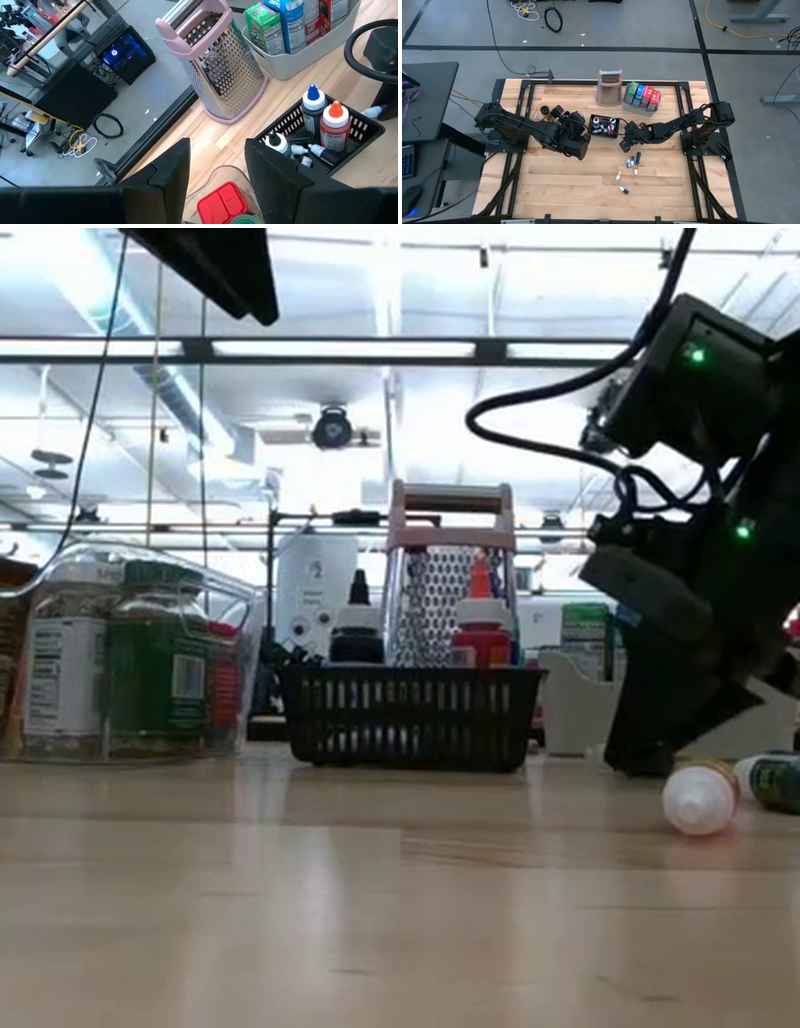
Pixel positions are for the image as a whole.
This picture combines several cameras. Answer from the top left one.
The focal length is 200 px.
Operator: How far should you strafe to line up with the red lid at x=222, y=203?
Robot: 19 millimeters right.
Operator: Would a 50 millimeters advance of the TCP along its approach vector fall short of the red lid at x=222, y=203?
Robot: Yes.
